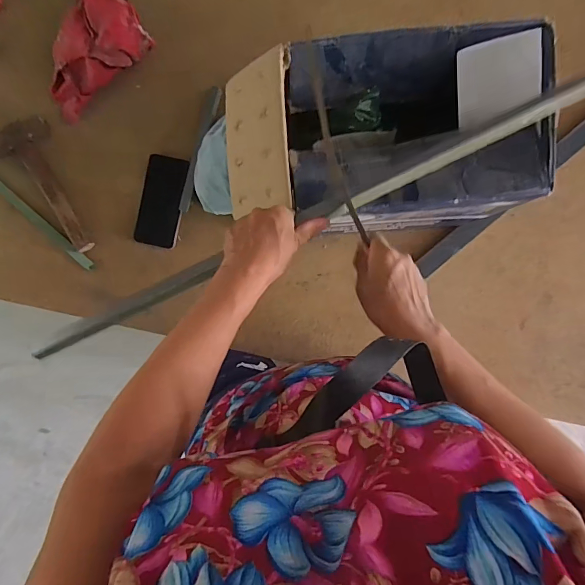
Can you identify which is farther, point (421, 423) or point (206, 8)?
point (206, 8)

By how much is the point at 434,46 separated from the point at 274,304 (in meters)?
0.427

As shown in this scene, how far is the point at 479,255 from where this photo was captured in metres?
0.713

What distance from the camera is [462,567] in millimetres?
183

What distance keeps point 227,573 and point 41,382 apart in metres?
1.275

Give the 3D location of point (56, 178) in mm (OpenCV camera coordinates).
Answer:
(-409, -196, 667)

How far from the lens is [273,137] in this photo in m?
0.477

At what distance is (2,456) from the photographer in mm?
1214

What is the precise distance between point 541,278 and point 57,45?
0.891 m

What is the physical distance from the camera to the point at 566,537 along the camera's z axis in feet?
0.660

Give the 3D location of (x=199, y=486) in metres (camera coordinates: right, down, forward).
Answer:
(-0.055, 0.114, 0.227)

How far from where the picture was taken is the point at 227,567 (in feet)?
0.606

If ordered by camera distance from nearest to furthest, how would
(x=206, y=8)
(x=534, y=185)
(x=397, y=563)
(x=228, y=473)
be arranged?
(x=397, y=563) < (x=228, y=473) < (x=534, y=185) < (x=206, y=8)

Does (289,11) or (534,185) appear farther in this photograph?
(289,11)

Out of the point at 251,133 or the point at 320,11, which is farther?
the point at 320,11

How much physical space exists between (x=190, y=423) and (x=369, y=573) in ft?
0.652

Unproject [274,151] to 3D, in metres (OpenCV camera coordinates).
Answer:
(-0.024, -0.167, 0.478)

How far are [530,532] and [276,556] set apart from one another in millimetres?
119

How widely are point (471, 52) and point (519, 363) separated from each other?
503 millimetres

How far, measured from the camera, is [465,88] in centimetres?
51.7

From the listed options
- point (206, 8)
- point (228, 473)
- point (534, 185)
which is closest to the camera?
point (228, 473)

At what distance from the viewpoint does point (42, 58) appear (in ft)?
2.318

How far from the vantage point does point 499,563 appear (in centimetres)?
18.4
